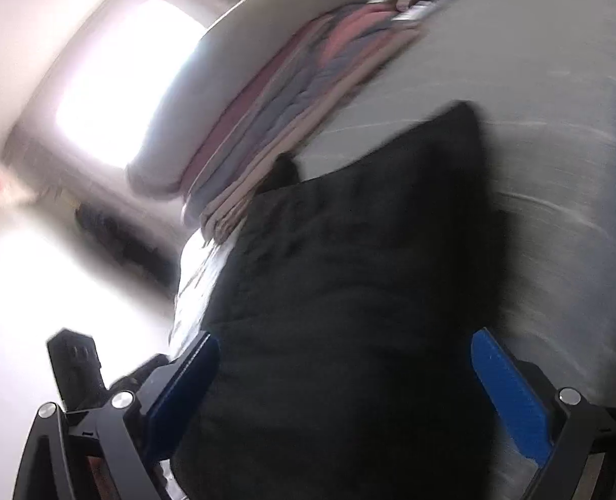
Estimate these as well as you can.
The surface at [295, 71] sits 74 cm from the camera.
The surface at [286, 135] has a depth from the camera of 81 cm.
The surface at [191, 103] has a depth from the camera of 75 cm.
